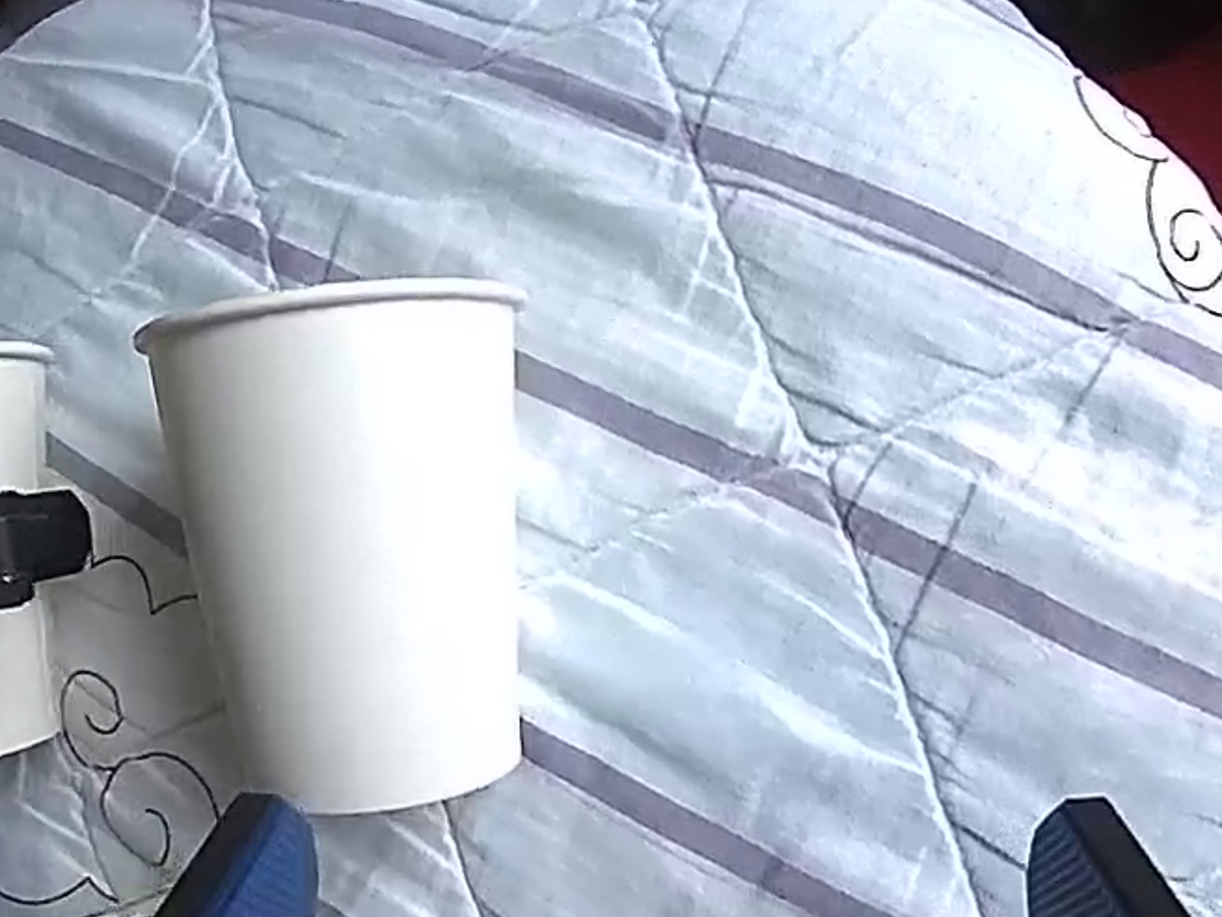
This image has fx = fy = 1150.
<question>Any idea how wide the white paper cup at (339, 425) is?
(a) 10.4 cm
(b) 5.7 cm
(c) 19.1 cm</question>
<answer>b</answer>
